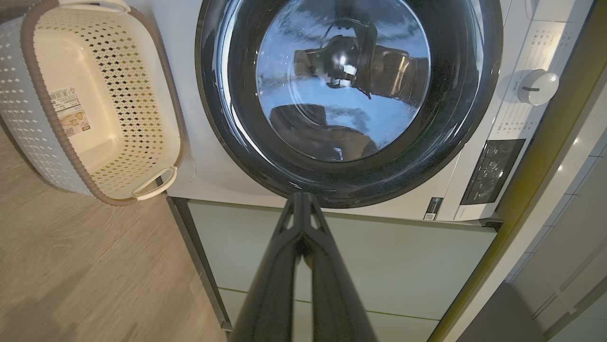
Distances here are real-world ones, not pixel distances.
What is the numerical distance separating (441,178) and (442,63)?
0.717 feet

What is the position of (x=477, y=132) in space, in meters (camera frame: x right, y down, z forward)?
(0.311, -0.058, 0.406)

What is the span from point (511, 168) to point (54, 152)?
29.50 inches

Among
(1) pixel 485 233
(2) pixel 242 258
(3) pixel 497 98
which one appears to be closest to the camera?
(3) pixel 497 98

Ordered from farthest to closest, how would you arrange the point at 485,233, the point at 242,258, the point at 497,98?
the point at 242,258 → the point at 485,233 → the point at 497,98

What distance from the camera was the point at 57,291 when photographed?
385mm

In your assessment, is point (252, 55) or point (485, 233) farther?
point (485, 233)

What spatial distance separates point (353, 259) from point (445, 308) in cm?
32.8

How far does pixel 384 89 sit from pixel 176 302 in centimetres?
87.8

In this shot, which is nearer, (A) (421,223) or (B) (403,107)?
(B) (403,107)

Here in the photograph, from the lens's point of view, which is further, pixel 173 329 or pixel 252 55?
pixel 173 329

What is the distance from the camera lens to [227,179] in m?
0.558

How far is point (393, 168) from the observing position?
445 millimetres

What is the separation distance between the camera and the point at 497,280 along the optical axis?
54.3cm

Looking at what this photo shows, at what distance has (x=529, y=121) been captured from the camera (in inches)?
15.41

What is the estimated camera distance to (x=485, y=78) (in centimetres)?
33.5

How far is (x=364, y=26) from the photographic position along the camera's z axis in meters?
0.374

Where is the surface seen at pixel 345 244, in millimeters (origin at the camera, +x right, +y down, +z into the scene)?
(110, 208, 602)

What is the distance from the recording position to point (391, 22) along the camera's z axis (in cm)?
35.9

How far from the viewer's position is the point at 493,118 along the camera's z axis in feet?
1.279

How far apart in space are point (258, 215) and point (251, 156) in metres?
0.211

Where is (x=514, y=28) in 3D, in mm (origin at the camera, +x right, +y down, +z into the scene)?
(312, -202, 324)

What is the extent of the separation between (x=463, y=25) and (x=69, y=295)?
80.7cm
